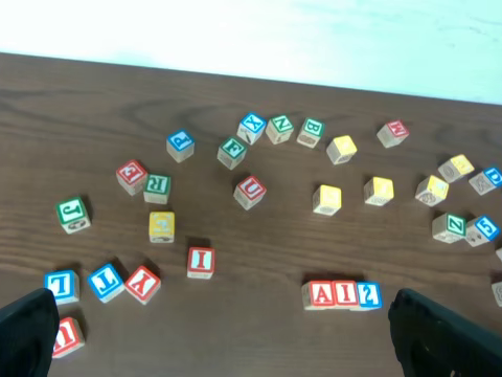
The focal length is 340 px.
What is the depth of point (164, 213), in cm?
42.7
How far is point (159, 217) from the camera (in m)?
0.423
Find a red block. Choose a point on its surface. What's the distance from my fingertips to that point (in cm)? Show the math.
Where the fingertips would meet: at (217, 309), depth ≈ 9.5 cm
Red block: at (69, 335), depth ≈ 35.2 cm
Forward = object depth - fingertip depth = 35.2 - 9.5 = 25.7 cm
Right of the fingertips ≈ -15.7 cm
Down from the fingertips ≈ 11.9 cm
Distance = √(forward² + right² + down²) = √(25.7² + (-15.7)² + 11.9²) = 32.4 cm
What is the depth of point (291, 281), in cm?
44.1
